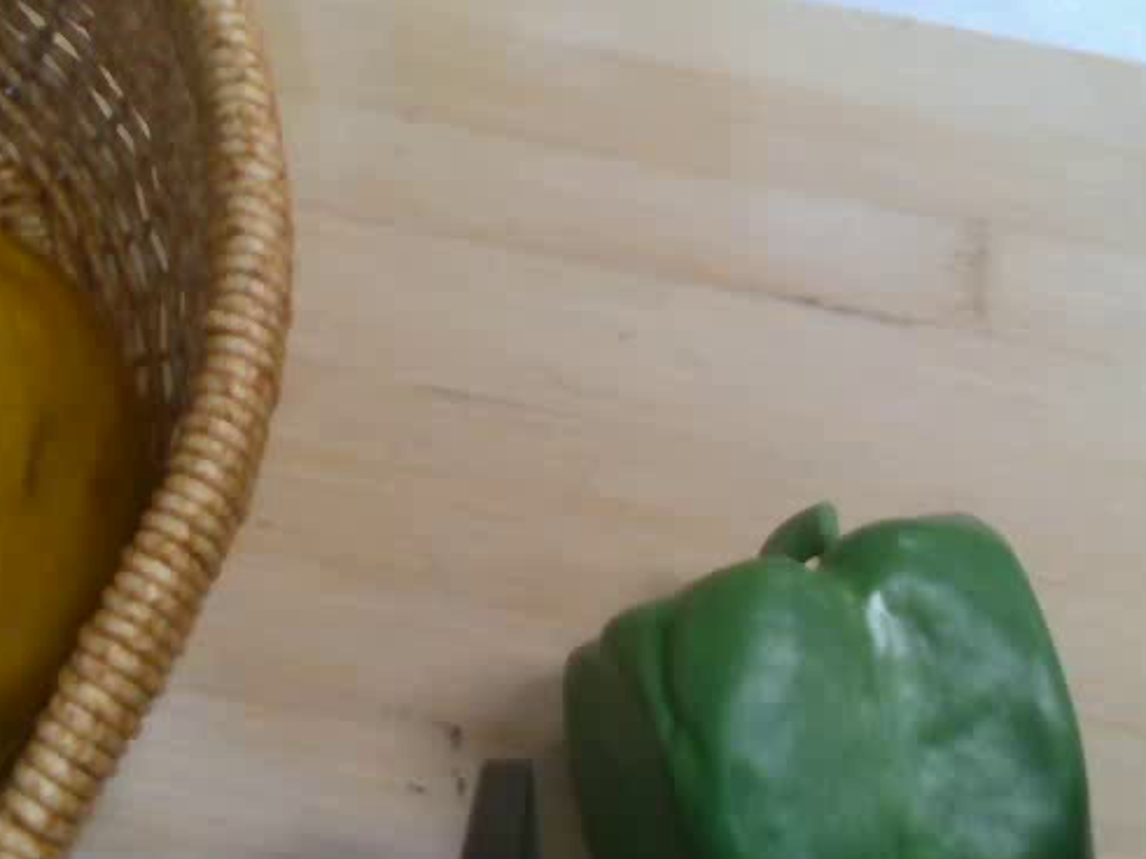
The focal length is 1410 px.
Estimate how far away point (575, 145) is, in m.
0.285
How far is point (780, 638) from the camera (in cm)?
19.3
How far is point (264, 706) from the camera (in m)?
0.246
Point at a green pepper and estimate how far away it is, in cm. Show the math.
Location: (827, 757)
Opposite edges: (574, 780), (1079, 740)
Size in pixels = √((1079 - 574)² + (780 - 740)²) = 507 px
Actual size ≈ 7.5 cm
Distance = focal length · actual size / size in pixels = 1410 · 7.5 / 507 = 20.9 cm
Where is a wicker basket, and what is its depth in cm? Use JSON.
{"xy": [101, 120], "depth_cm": 26.0}
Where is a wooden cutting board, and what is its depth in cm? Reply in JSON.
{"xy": [666, 271], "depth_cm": 27.9}
